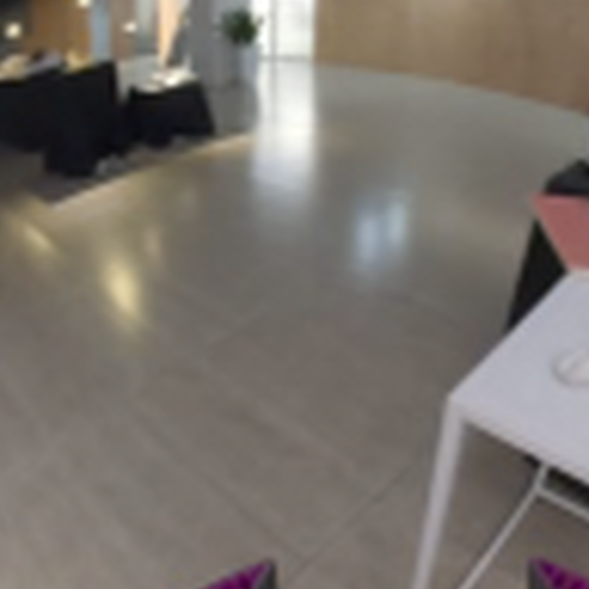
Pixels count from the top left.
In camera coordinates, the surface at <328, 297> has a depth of 2.2 m.
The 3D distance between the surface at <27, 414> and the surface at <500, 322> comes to 1.9 m.
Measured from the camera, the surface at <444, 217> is 2.9 m away.
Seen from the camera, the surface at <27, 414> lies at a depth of 1.8 m.
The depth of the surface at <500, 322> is 2.1 m.
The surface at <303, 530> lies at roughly 1.3 m from the camera.
